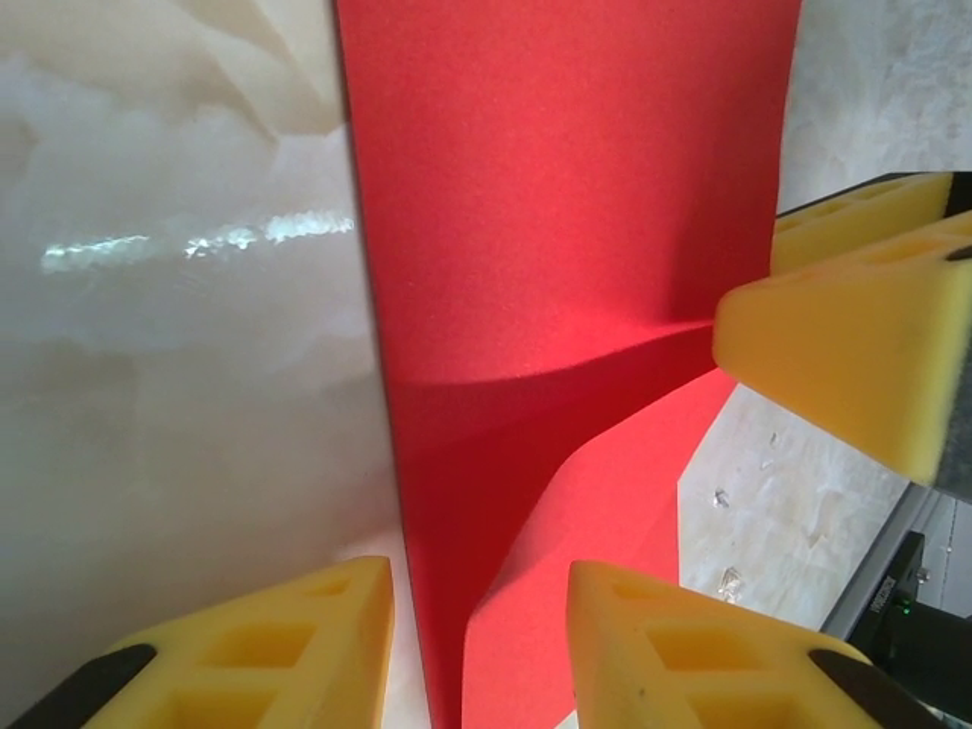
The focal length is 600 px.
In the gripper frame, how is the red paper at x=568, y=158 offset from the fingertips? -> 1.6 cm right; 5.9 cm up; 4.6 cm forward
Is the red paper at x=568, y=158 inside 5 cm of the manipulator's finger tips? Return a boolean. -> False
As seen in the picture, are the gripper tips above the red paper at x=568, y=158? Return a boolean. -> False
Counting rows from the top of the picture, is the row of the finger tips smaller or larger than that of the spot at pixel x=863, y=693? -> Smaller
